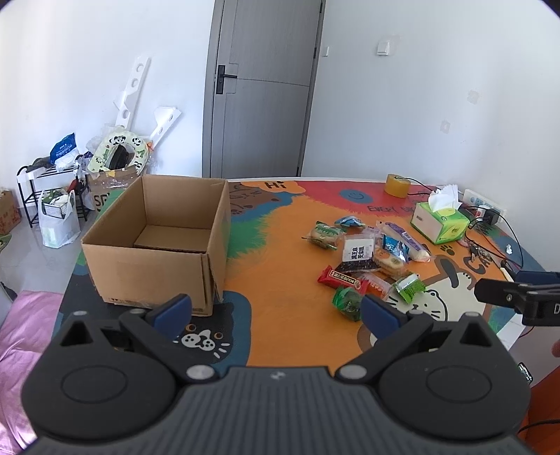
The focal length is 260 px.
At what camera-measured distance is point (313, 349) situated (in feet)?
0.90

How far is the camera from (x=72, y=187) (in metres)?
1.47

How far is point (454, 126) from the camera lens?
0.82m

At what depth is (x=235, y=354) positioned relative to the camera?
0.26 meters

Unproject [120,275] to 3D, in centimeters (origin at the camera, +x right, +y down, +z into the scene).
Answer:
(-17.2, 4.5, 24.8)

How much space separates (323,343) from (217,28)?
2014mm

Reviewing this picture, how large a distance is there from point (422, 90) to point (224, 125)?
1.42 meters

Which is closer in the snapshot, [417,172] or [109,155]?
[417,172]

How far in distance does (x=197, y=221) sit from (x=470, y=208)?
2.940 ft

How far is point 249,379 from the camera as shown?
5.6cm

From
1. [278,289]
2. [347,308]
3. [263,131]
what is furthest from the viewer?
[263,131]

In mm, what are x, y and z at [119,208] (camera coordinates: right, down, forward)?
(-220, -38, 317)

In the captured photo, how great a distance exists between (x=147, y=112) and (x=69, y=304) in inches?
69.72

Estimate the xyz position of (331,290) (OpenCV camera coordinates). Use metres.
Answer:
(0.078, 0.079, 0.363)

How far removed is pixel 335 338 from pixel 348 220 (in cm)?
26.5

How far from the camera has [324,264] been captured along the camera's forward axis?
41.2cm

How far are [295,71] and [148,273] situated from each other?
6.706 ft

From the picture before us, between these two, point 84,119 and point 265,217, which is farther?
point 84,119

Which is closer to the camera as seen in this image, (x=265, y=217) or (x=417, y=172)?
(x=265, y=217)

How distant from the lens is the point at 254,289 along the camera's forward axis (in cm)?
34.8

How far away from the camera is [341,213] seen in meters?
0.58

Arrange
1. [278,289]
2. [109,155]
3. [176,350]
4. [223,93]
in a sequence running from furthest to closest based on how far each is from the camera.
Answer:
[223,93] > [109,155] > [278,289] > [176,350]

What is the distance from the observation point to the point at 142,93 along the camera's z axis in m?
1.49
